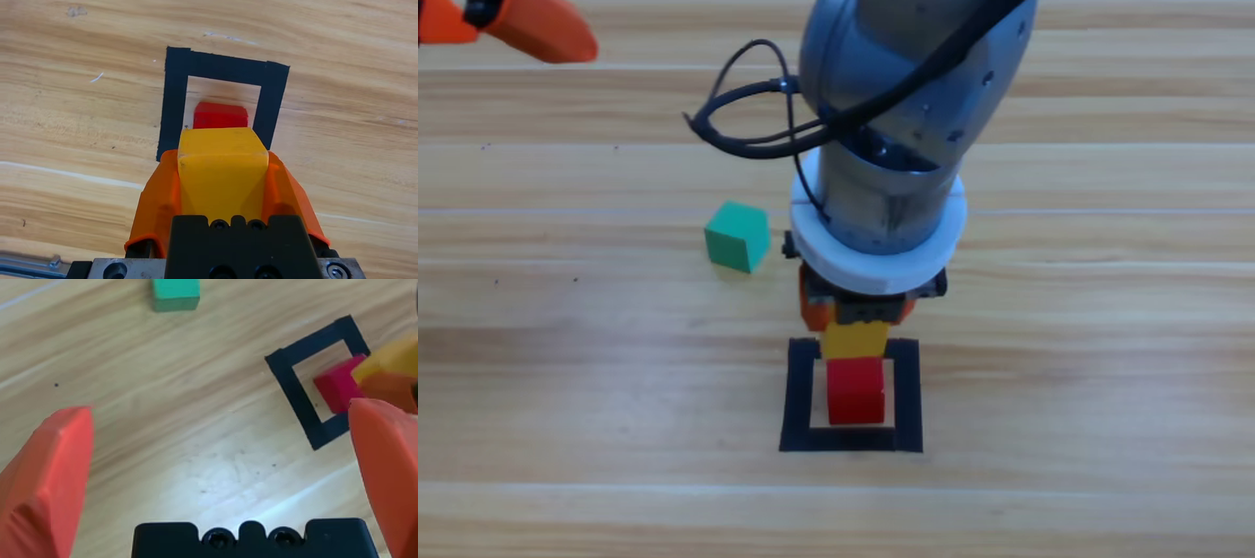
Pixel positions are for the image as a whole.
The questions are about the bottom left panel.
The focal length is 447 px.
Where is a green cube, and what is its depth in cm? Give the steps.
Location: (174, 281)
Edges: (150, 284), (199, 281)
Size in the image = √((199 - 150)² + (284 - 281)²) = 49 px
Physical size ≈ 4.3 cm
Depth = focal length · physical size / size in the image = 447 · 4.3 / 49 = 39.2 cm
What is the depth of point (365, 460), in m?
0.125
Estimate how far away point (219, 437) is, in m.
0.422
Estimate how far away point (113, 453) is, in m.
0.408
